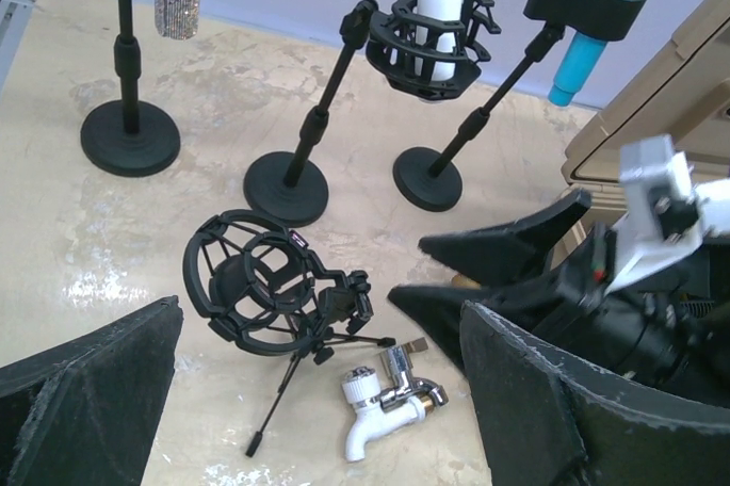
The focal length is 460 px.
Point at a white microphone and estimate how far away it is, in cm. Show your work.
Location: (183, 1)
Opposite edges: (155, 7), (198, 7)
Size in the image = 198 - 155 = 43 px
Actual size ≈ 3.7 cm
Distance from the camera = focal length * actual size / size in the image = 460 * 3.7 / 43 = 39.6 cm
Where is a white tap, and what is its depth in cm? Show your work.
Location: (377, 422)
Opposite edges: (348, 374), (387, 434)
Size in the image = sqrt((387 - 348)^2 + (434 - 374)^2) = 72 px
Actual size ≈ 7.3 cm
Distance from the camera = focal length * actual size / size in the image = 460 * 7.3 / 72 = 46.6 cm
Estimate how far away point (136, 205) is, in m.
0.52
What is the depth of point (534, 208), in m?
0.74
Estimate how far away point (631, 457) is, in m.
0.06
